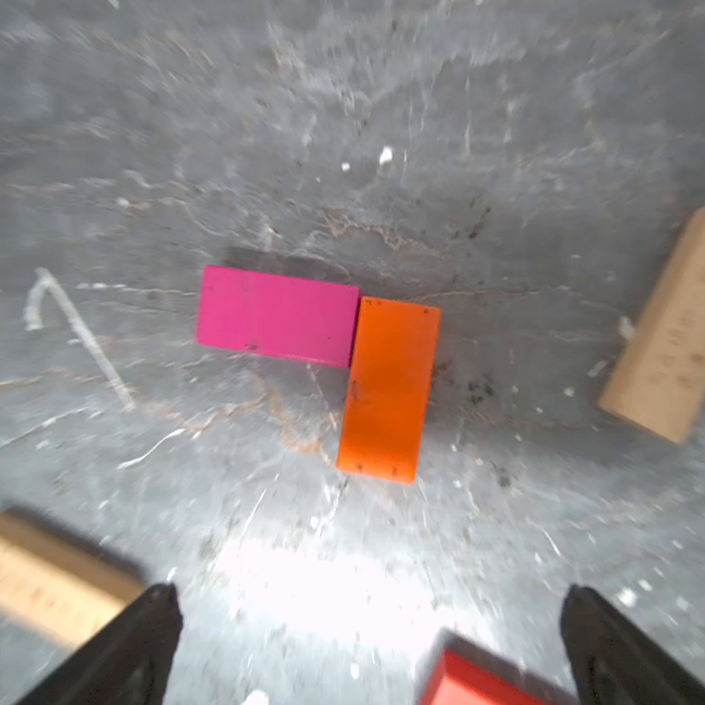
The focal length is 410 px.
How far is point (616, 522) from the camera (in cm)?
15.8
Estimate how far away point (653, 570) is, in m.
0.16
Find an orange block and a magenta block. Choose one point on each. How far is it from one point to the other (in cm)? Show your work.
Orange block: at (394, 351), depth ≈ 15.0 cm
Magenta block: at (275, 316), depth ≈ 15.3 cm
Offset in the image plane ≈ 4.6 cm
Depth offset = 15.3 - 15.0 = 0.3 cm
Distance = sqrt(offset in the image plane^2 + depth offset^2) = sqrt(4.6^2 + 0.3^2) = 4.6 cm
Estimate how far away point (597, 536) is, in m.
0.16
